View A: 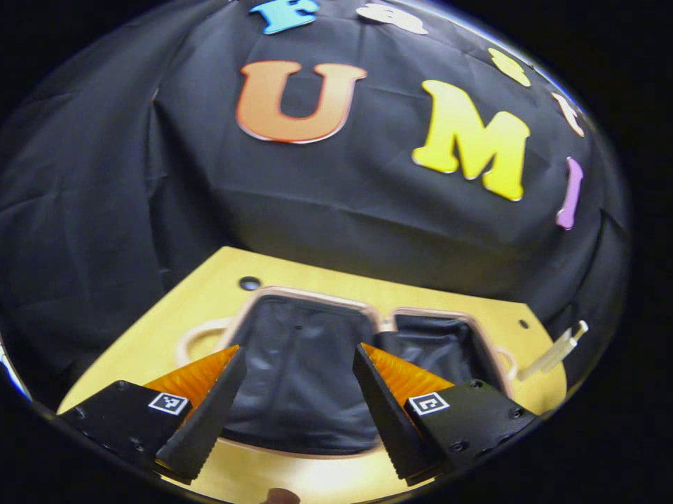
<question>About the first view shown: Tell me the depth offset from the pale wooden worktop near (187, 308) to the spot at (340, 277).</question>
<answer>I'd say 24.2 cm.</answer>
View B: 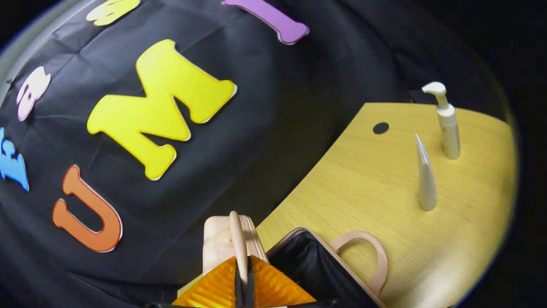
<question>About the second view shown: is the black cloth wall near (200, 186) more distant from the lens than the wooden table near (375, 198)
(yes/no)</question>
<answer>yes</answer>
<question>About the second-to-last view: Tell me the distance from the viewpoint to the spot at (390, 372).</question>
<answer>It's 10.0 cm away.</answer>
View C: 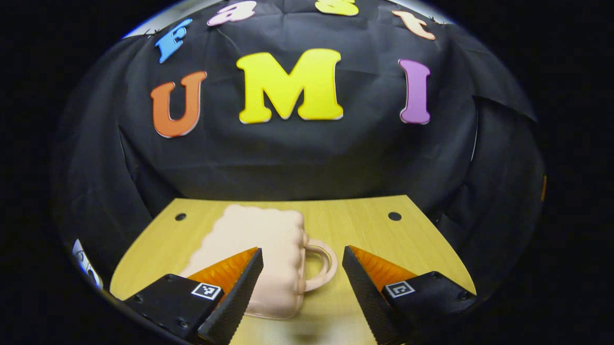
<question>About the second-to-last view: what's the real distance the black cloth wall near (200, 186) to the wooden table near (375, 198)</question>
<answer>It comes to 41.2 cm.</answer>
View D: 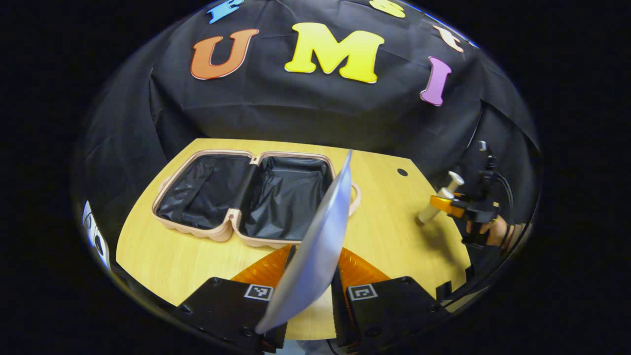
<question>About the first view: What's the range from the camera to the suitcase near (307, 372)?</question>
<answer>That's 22.1 cm.</answer>
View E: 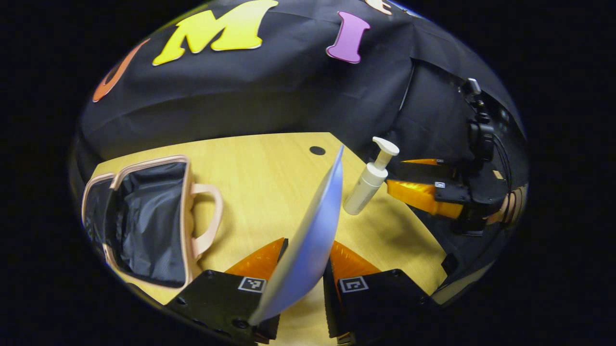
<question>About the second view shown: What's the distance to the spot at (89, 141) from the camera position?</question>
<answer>Approximately 30.5 cm.</answer>
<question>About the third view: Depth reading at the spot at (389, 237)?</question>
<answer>It's about 42.4 cm away.</answer>
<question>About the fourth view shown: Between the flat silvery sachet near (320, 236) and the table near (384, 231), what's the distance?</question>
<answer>Roughly 36.2 cm in a straight line.</answer>
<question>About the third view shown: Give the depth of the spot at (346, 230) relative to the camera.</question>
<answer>It's roughly 46.8 cm from the lens.</answer>
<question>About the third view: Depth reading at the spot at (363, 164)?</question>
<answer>Its depth is about 53.9 cm.</answer>
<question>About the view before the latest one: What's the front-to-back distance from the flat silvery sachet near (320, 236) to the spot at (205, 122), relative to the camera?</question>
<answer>About 41.9 cm further away.</answer>
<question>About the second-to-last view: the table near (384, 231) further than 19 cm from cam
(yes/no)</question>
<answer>yes</answer>
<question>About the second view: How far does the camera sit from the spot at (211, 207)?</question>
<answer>I'd say 43.7 cm.</answer>
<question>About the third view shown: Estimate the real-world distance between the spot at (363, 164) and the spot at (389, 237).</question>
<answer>Around 28.6 cm, point to point.</answer>
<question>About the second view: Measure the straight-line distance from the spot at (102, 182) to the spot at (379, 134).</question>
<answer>About 78.5 cm.</answer>
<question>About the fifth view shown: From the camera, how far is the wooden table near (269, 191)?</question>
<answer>The wooden table near (269, 191) sits about 33.1 cm away.</answer>
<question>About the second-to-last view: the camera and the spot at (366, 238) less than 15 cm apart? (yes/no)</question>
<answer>no</answer>
